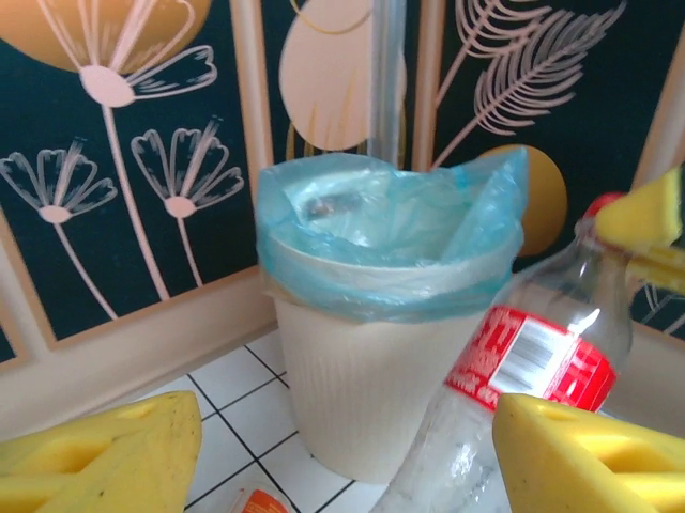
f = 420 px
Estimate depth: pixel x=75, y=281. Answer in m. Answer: It's about 0.532 metres away.
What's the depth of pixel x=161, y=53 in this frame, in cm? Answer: About 50.7 centimetres.
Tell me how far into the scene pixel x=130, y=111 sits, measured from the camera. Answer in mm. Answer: About 507 millimetres from the camera.
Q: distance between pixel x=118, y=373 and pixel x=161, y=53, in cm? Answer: Straight line: 44.3 centimetres.
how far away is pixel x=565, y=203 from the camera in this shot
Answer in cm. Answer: Pixel x=565, y=203 sits about 59.7 centimetres away.
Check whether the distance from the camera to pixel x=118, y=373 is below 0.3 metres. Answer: No.
